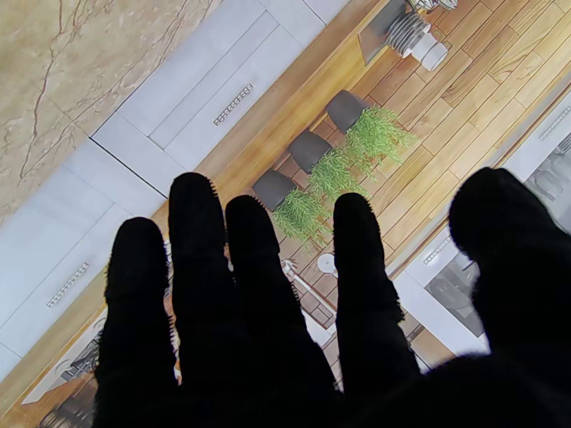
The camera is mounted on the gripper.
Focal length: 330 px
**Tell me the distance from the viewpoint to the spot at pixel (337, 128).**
49.4 cm

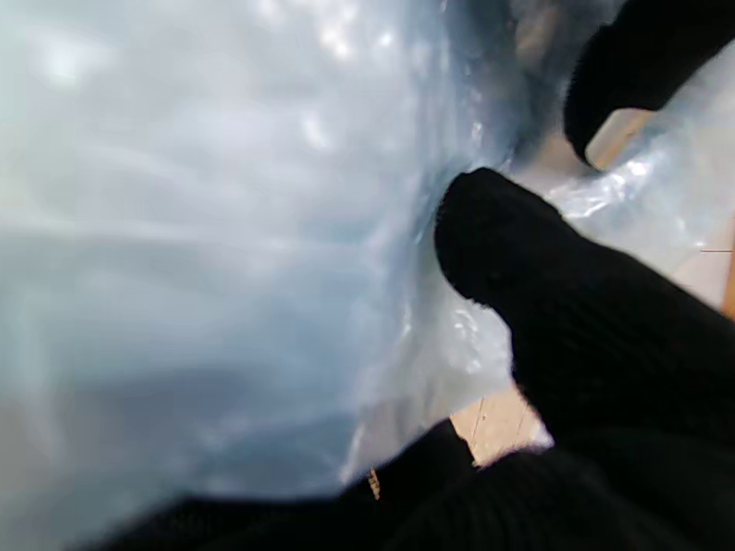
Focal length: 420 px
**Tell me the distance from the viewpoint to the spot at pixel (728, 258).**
48.8 cm

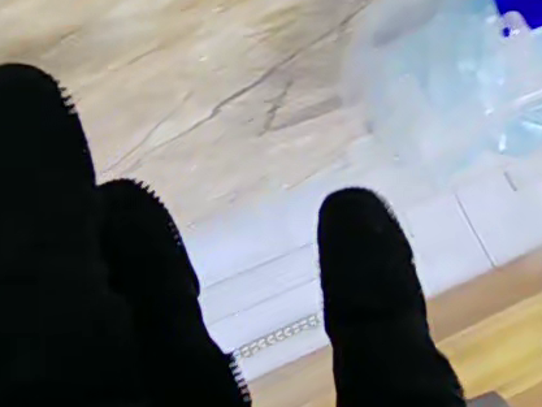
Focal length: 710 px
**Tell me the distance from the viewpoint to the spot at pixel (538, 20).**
21.8 cm

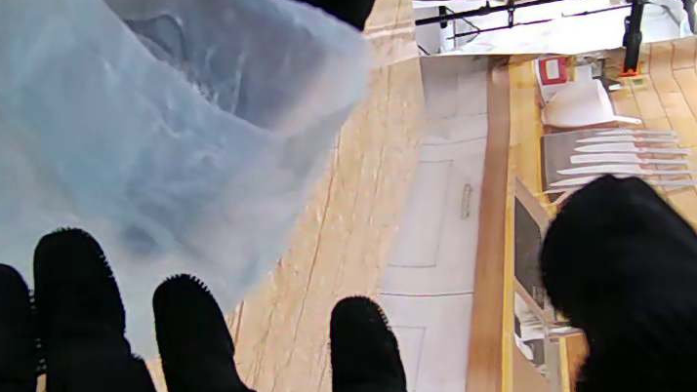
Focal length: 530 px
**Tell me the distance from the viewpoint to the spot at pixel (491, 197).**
78.6 cm

